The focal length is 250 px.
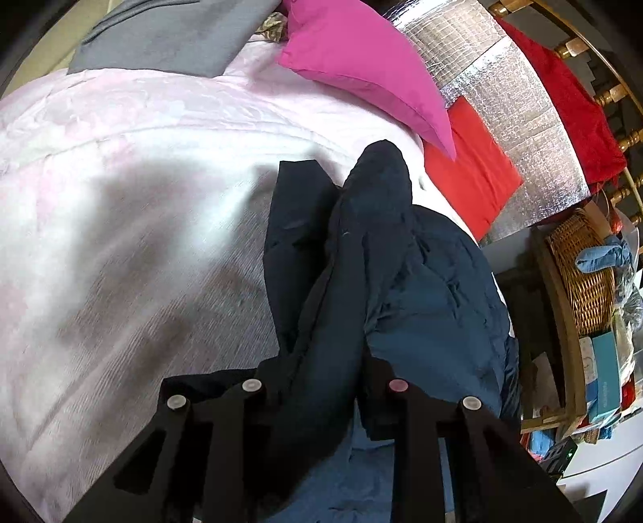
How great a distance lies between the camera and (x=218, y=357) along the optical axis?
0.13 metres

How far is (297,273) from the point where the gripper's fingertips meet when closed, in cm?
3.9

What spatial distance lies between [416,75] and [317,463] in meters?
0.47

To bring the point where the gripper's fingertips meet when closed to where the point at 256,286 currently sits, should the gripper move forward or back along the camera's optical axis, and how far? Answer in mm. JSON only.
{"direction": "forward", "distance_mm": 32}

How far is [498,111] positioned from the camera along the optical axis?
53.7 centimetres

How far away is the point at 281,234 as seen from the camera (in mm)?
153

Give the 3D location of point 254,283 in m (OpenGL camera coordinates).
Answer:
(-0.044, -0.005, -0.163)

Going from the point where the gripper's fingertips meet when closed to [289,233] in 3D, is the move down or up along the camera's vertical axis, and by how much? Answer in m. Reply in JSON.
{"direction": "up", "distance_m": 0.061}

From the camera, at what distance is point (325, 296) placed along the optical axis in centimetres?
10.5

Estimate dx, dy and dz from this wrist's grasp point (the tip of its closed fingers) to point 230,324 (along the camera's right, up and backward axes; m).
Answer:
(-0.054, 0.005, -0.011)

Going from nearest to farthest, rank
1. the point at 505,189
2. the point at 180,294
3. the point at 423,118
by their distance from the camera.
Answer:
1. the point at 180,294
2. the point at 423,118
3. the point at 505,189

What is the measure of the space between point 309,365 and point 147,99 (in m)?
0.27

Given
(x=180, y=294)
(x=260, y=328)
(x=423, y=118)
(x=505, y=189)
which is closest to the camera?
(x=180, y=294)

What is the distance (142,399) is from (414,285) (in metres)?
0.20

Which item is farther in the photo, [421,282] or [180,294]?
[421,282]

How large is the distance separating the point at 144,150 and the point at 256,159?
0.10m

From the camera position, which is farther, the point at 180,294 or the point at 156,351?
the point at 180,294

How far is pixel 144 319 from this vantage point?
0.356ft

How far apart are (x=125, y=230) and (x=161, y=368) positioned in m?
0.09

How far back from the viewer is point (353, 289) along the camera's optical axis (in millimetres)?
109

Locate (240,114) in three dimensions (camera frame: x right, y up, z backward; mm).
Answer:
(-90, 180, -224)

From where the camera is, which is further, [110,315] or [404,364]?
[404,364]

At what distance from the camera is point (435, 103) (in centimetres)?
32.7

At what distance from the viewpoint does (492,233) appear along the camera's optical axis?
0.87 m

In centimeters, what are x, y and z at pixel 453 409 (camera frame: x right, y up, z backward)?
(4.6, -4.6, -6.7)

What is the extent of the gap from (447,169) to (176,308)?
735 mm

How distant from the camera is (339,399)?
3.19 inches
